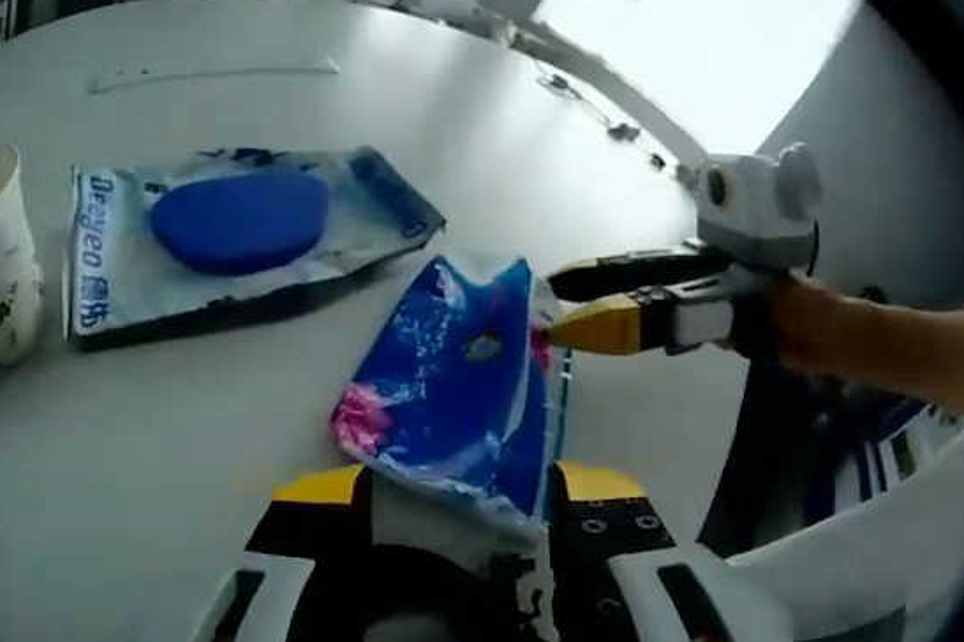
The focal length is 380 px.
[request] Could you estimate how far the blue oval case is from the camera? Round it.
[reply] 18 centimetres
